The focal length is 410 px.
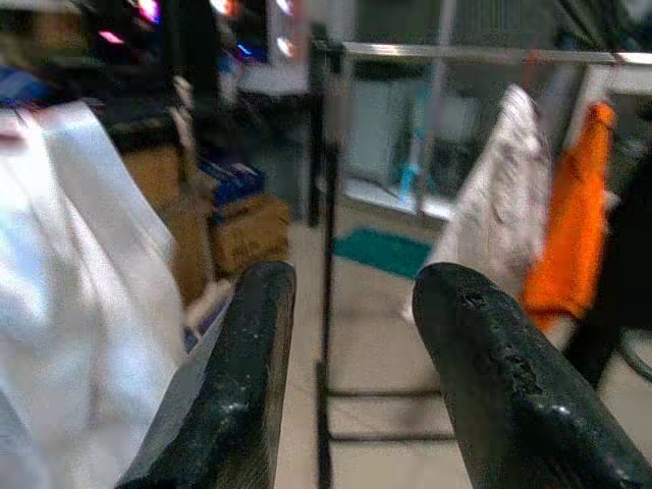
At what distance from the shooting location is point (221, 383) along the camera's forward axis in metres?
0.059

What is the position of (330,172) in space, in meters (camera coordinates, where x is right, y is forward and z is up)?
(0.010, 0.782, 0.130)

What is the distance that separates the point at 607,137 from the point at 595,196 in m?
0.123

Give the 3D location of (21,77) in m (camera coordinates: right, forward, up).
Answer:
(-0.837, 1.124, 0.450)

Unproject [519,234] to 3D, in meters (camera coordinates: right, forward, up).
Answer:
(0.349, 0.734, 0.011)

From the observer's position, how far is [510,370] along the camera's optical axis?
0.061 m

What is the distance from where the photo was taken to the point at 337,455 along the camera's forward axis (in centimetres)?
96.2

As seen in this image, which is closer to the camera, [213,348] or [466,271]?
[213,348]

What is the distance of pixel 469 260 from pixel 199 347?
810 millimetres

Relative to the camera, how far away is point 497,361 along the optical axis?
64mm

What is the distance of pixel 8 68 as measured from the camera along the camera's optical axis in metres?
1.123

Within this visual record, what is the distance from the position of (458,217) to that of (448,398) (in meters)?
0.784

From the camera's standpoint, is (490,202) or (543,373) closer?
(543,373)

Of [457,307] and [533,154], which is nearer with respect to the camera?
[457,307]

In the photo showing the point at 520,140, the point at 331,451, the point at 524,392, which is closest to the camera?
the point at 524,392

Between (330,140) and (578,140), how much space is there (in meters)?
0.464

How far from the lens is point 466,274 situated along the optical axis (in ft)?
0.283

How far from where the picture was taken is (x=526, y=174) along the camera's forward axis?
72.1 centimetres

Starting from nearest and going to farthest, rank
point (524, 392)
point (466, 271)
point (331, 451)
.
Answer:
point (524, 392)
point (466, 271)
point (331, 451)

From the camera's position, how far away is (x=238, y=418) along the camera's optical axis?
5.5 centimetres

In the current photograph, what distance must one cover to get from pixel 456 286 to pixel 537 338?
2.0 centimetres

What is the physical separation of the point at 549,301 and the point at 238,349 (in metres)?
0.787

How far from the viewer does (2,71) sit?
1.103 meters
